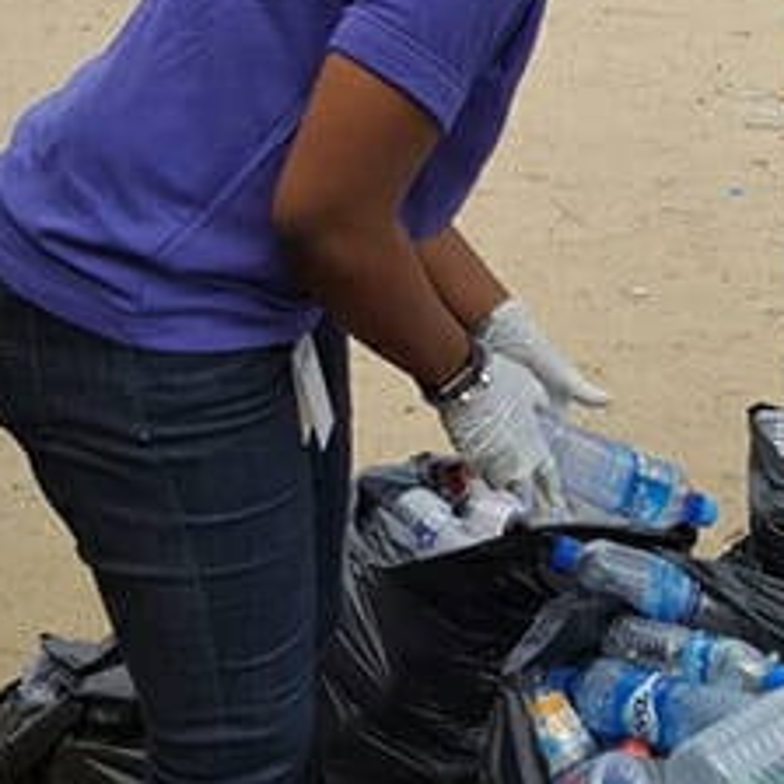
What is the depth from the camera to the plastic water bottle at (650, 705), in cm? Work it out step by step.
Edges: (576, 675), (734, 710)
Physical span across the line of sight ≈ 21.0 cm
Apparent span = √((734 − 576)² + (710 − 675)²) = 162 px
Focal length ≈ 1610 px
Depth = focal length × physical span / apparent span = 1610 × 21.0 / 162 = 208.7 cm
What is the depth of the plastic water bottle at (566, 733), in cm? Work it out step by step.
Edges: (536, 686), (577, 768)
Physical span across the line of sight ≈ 11.6 cm
Apparent span = √((577 − 536)² + (768 − 686)²) = 92 px
Depth = focal length × physical span / apparent span = 1610 × 11.6 / 92 = 203.0 cm
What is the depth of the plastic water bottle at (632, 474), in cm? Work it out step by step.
Edges: (551, 454), (716, 519)
Physical span across the line of sight ≈ 27.2 cm
Apparent span = √((716 − 551)² + (519 − 454)²) = 177 px
Depth = focal length × physical span / apparent span = 1610 × 27.2 / 177 = 247.4 cm
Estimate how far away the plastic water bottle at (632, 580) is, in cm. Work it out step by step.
Edges: (561, 537), (713, 611)
Physical span across the line of sight ≈ 23.3 cm
Apparent span = √((713 − 561)² + (611 − 537)²) = 169 px
Depth = focal length × physical span / apparent span = 1610 × 23.3 / 169 = 222.0 cm
